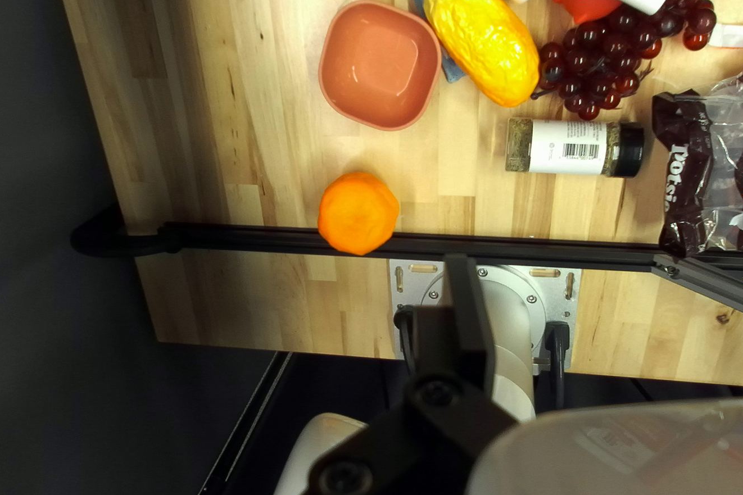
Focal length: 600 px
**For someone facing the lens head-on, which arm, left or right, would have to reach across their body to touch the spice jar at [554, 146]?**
right

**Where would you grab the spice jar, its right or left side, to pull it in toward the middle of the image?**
left

